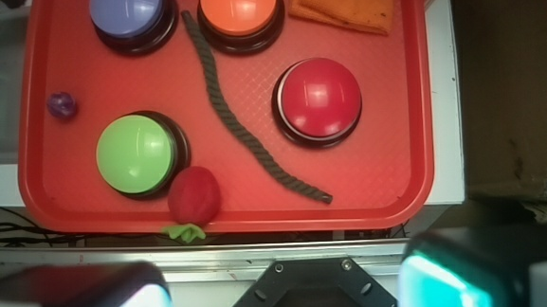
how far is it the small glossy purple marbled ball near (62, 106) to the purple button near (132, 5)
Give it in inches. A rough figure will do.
~5 in

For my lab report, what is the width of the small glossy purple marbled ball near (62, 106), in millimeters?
~26 mm

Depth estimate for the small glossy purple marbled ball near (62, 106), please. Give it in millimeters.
~284 mm

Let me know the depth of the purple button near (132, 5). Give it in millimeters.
~276 mm

